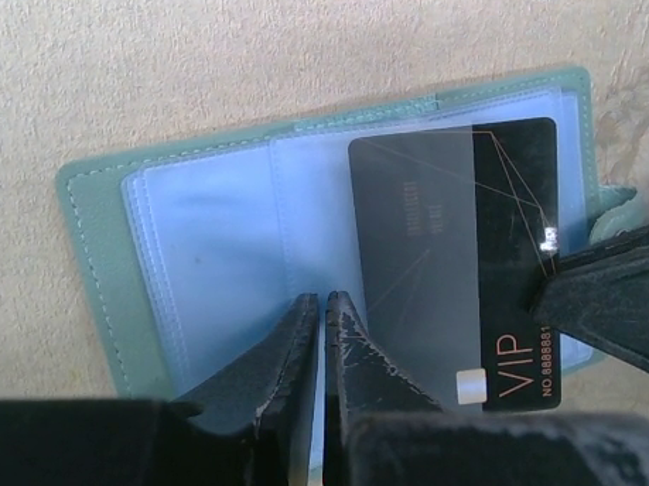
The point at (x=564, y=387) to the point at (x=513, y=286), how far?
(A) 40 millimeters (B) 13 millimeters (C) 22 millimeters (D) 71 millimeters
=> (D) 71 millimeters
Camera-to-point at (x=440, y=52) range?
(A) 82 millimeters (B) 157 millimeters (C) 303 millimeters (D) 583 millimeters
=> (B) 157 millimeters
Of the point at (x=513, y=286) and the point at (x=12, y=181), which has the smaller depth?
(A) the point at (x=12, y=181) (B) the point at (x=513, y=286)
=> (A) the point at (x=12, y=181)
Let me check the distance from the point at (x=156, y=146) to the point at (x=12, y=181).
(A) 49 millimeters (B) 33 millimeters (C) 22 millimeters
=> (B) 33 millimeters
How far is the point at (x=564, y=387) from where the picture was taken?
(A) 199 millimeters (B) 371 millimeters
=> (A) 199 millimeters
